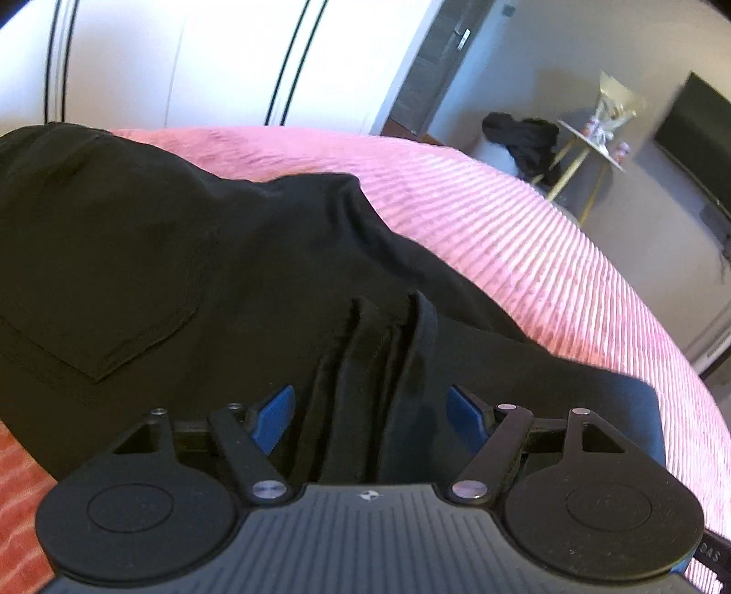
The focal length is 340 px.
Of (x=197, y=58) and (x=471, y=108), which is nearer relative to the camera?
(x=197, y=58)

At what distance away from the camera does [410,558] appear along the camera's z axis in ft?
0.142

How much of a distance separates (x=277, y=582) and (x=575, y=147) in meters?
1.943

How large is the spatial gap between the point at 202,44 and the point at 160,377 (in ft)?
3.531

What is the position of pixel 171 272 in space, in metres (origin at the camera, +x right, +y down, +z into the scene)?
(-0.099, -0.017, 0.150)

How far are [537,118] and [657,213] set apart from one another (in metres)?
0.914

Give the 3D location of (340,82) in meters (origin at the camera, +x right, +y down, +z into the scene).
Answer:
(-0.109, -0.815, 1.055)

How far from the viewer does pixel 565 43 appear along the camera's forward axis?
4.432ft

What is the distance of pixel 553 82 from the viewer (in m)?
1.521

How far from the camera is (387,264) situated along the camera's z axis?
22.8 cm

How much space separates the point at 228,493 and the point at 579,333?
14.41 inches

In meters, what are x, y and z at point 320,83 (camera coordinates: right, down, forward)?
(-0.175, -0.790, 1.020)

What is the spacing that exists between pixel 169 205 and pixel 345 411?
147 mm

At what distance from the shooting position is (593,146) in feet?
3.927

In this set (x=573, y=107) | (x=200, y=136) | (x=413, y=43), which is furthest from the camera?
(x=573, y=107)

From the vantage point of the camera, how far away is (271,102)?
98.9 cm

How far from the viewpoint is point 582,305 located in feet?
1.231

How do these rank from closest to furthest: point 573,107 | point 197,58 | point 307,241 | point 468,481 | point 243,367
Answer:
point 468,481 < point 243,367 < point 307,241 < point 197,58 < point 573,107

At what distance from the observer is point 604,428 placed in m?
0.078

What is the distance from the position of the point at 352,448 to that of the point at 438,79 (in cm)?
271.2

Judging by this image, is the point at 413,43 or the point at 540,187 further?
the point at 540,187

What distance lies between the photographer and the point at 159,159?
0.180m

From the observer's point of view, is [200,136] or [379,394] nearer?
[379,394]
